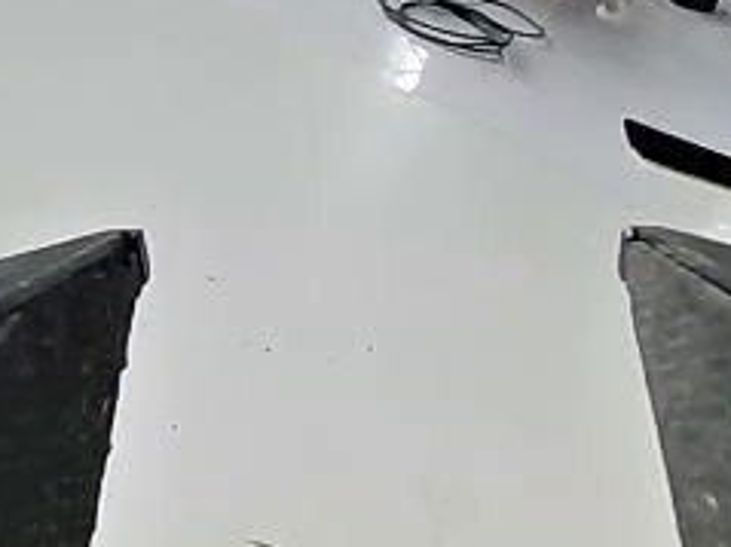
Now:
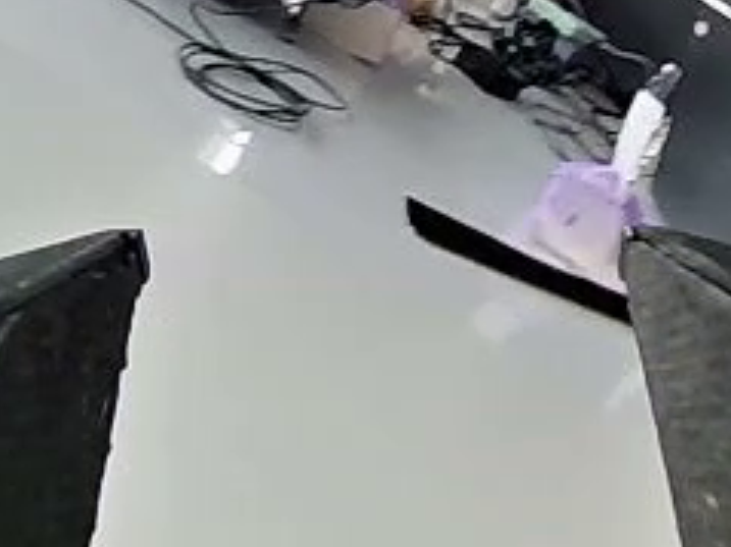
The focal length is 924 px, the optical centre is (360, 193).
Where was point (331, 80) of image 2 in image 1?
[523, 8]
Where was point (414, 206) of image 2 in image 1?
[634, 128]
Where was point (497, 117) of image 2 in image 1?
[696, 30]
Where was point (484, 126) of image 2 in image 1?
[686, 41]
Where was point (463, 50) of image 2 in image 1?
out of view
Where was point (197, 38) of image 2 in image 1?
out of view
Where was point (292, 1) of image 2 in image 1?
out of view
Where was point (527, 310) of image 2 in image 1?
out of view
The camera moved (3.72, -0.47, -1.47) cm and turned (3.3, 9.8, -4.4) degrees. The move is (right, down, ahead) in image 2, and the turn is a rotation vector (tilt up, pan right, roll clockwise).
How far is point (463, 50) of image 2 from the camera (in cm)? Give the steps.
Same point in image 1: out of view, so can't triangulate
Estimated depth ≈ 119.4 cm
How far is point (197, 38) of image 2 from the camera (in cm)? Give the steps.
Same point in image 1: out of view, so can't triangulate
Estimated depth ≈ 71.7 cm
